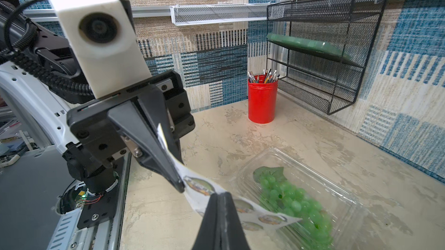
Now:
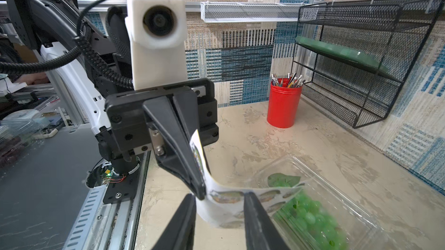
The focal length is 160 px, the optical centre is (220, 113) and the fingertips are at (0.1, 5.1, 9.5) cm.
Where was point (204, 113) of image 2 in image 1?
[175, 106]
